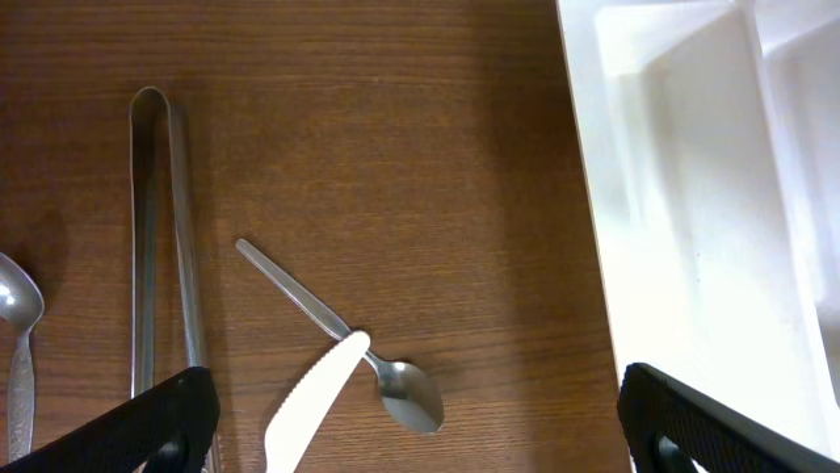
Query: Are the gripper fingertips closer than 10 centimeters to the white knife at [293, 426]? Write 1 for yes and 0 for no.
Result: 0
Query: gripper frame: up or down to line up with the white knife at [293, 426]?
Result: Down.
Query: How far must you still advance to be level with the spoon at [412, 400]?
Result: 8.3 centimeters.
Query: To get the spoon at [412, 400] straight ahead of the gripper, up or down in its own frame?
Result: Down.
